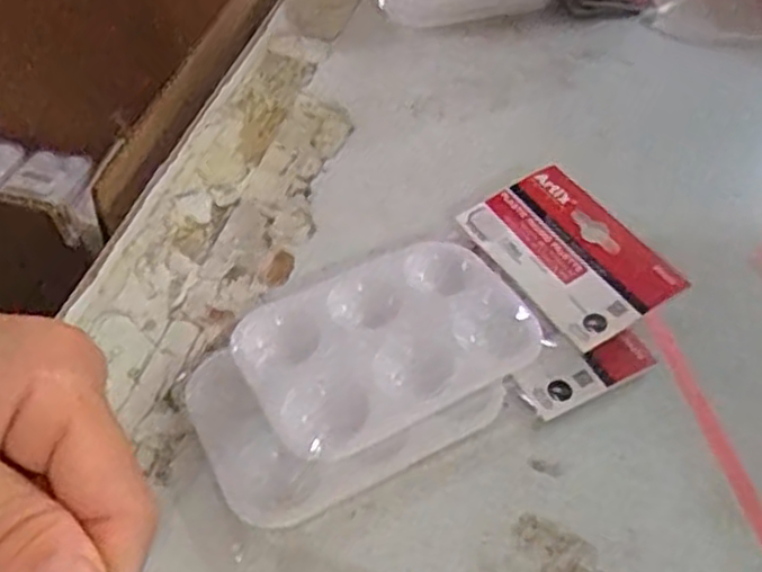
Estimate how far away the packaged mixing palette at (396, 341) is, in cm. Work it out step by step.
Endpoints: (265, 414), (635, 234)
Actual size ≈ 18.8 cm
Size in the image = sqrt((635 - 265)^2 + (414 - 234)^2) = 411 px
Focal length ≈ 810 px
Distance from the camera = focal length * actual size / size in the image = 810 * 18.8 / 411 = 37.1 cm
